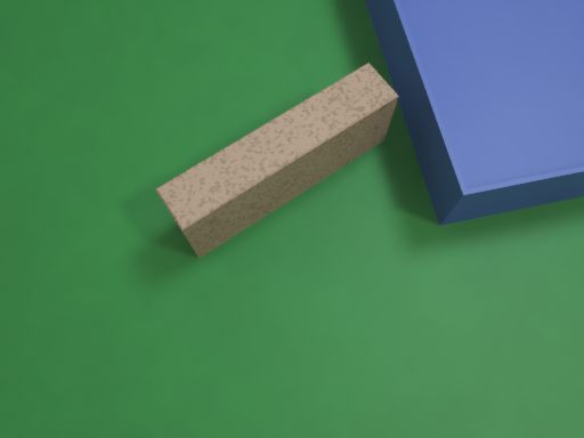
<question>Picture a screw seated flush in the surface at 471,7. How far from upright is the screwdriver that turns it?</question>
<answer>around 0°</answer>
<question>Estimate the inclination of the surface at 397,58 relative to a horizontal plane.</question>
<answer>around 90°</answer>
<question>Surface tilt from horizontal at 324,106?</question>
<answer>around 0°</answer>
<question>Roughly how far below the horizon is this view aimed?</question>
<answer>around 69°</answer>
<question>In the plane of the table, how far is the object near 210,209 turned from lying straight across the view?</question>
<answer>around 35°</answer>
